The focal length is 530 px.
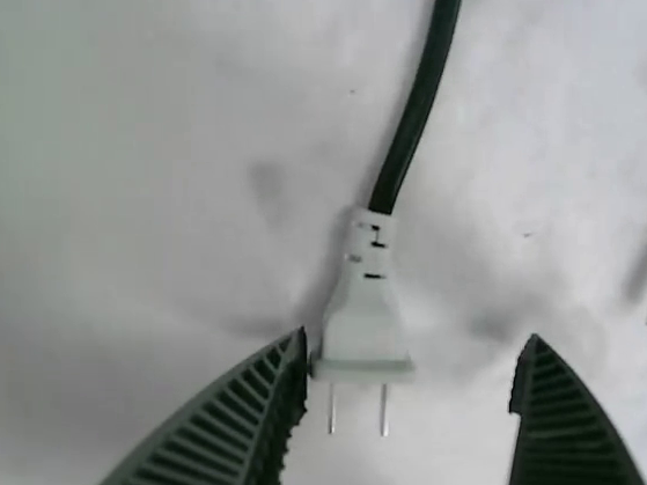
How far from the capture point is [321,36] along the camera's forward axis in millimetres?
101

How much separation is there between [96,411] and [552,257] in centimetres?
12.2

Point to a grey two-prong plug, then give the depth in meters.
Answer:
[366, 328], 0.123 meters

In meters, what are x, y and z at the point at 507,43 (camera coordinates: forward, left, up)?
(0.101, -0.035, 0.038)

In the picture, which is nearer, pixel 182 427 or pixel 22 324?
pixel 182 427

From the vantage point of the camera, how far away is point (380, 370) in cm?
12.3

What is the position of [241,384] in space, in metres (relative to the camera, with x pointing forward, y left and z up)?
(0.103, 0.016, -0.028)

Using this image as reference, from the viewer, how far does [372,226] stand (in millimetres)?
116

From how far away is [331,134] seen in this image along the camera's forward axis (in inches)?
4.29

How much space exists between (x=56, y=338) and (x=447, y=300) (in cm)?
9.7

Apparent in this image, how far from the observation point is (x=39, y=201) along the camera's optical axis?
4.61 inches

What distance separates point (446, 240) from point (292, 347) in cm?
4.3

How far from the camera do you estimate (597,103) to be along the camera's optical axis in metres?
0.106

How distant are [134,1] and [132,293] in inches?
2.52

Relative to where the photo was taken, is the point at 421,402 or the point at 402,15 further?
the point at 421,402

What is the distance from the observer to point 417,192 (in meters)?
0.114

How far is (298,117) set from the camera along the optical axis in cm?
10.7
